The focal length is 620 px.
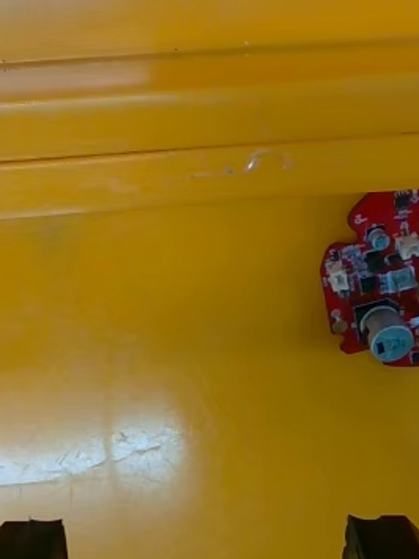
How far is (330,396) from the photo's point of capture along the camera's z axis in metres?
0.263

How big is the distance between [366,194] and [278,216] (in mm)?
33

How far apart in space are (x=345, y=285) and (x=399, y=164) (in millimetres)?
72

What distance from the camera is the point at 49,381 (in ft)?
0.830

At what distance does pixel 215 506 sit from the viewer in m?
0.284

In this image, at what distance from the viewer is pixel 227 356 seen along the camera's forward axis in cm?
25.2

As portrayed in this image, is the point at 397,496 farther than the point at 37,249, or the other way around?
the point at 397,496

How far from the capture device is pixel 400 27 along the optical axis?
0.678ft

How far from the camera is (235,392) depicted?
260 millimetres

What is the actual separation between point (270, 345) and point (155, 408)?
55mm

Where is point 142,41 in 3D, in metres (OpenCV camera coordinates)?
(-0.023, -0.080, 0.204)

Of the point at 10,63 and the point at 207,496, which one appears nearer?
the point at 10,63

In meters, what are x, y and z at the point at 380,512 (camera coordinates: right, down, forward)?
(0.079, 0.108, 0.291)

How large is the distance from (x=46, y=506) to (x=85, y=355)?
79mm

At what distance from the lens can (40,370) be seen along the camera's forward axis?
0.251 meters

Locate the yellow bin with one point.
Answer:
(164, 389)

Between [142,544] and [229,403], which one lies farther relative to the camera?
[142,544]

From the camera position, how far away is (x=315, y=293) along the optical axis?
243 millimetres
